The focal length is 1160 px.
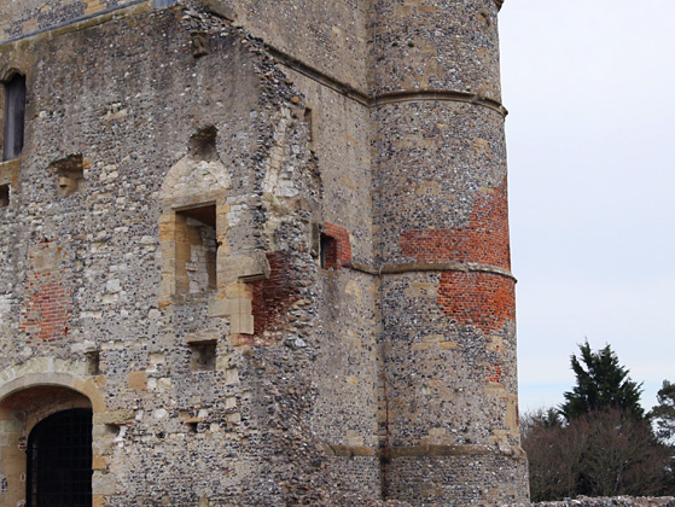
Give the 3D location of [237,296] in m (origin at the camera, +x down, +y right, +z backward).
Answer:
(0.61, -1.43, -16.49)

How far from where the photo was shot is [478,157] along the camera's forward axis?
71.7 feet

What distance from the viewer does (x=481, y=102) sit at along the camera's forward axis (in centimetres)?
2208

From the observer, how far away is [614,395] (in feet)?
148

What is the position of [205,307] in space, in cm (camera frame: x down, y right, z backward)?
(78, -190, -1674)

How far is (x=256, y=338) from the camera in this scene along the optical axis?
1640cm

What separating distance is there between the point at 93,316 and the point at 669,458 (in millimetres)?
30514

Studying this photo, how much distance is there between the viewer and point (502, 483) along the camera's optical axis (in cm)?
2065

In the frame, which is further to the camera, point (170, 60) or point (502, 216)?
point (502, 216)

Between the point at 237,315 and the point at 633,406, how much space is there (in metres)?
31.6

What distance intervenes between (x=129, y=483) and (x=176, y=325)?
96.7 inches

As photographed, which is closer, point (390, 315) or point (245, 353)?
point (245, 353)

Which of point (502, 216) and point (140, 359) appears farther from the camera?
point (502, 216)

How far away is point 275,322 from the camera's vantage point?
16469 millimetres

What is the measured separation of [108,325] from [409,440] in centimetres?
595

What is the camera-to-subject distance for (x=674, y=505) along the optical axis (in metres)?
18.1

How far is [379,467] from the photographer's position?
20.3m

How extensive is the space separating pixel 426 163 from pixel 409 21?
9.24ft

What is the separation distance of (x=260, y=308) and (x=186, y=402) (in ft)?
5.76

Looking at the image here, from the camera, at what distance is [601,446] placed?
41.4 m

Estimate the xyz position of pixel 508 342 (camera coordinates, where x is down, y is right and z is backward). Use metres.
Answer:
(1.61, 3.10, -21.60)
